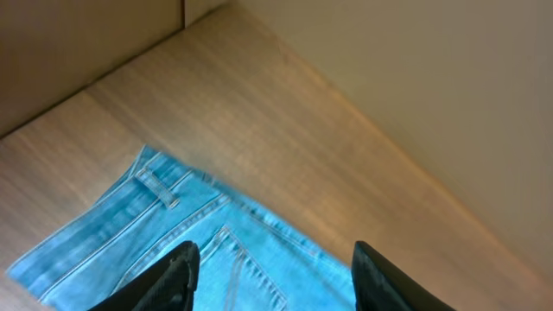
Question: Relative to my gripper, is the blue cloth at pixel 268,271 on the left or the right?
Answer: left

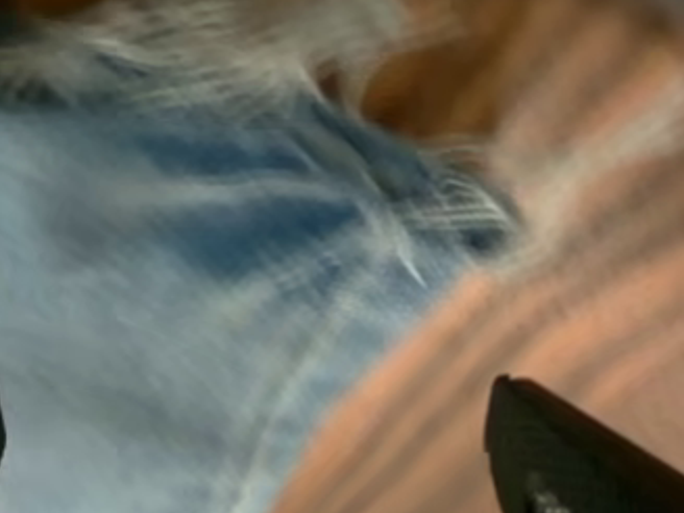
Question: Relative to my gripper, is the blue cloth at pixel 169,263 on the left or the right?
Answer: left

